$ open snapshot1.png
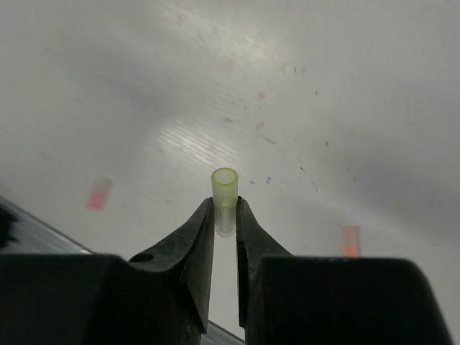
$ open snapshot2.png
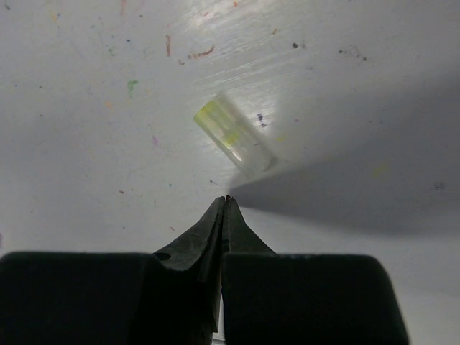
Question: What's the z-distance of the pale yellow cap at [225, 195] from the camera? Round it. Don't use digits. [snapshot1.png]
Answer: fourteen centimetres

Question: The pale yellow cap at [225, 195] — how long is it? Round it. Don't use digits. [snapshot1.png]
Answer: two centimetres

